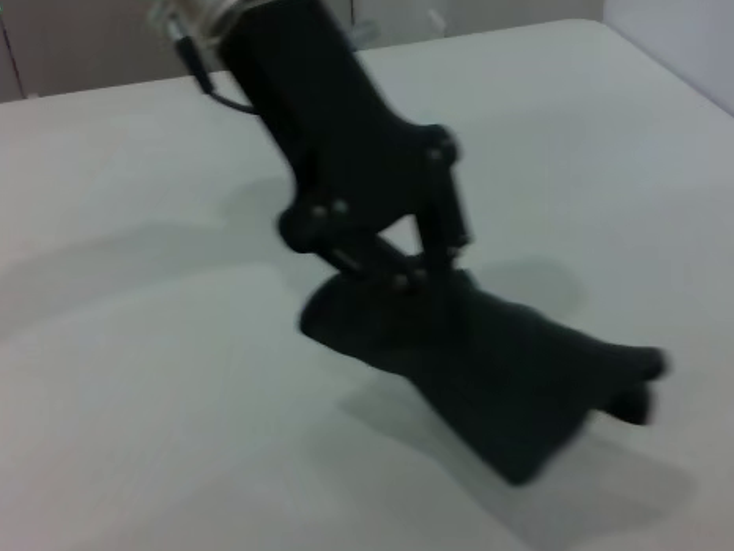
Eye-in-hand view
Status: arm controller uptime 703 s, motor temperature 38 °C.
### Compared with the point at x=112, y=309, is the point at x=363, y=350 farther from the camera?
No.

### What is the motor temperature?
38 °C

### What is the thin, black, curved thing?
A cable.

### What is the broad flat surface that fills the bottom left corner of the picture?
It is a white tabletop.

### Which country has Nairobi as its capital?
Kenya

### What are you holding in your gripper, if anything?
The gripper is holding a dark, crumpled piece of cloth.

